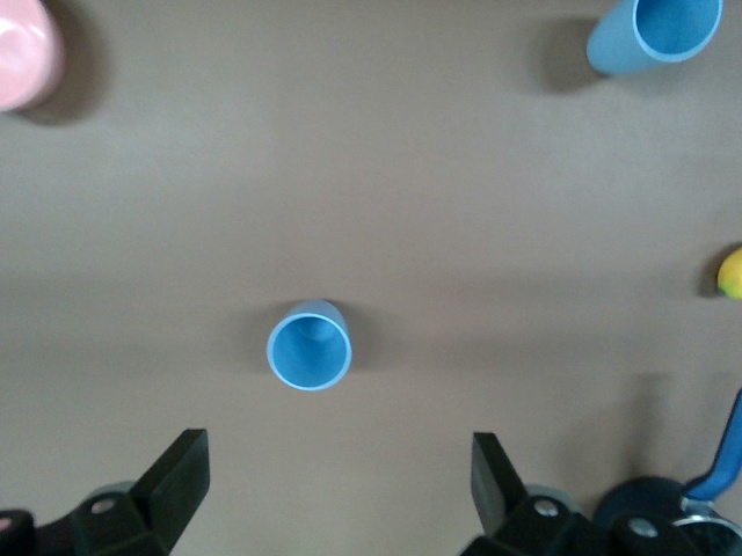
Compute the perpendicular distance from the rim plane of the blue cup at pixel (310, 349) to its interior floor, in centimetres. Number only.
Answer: 10.2
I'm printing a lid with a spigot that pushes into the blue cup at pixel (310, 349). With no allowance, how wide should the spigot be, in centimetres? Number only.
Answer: 7.2
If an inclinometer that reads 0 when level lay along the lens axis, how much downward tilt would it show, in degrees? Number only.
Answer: 78
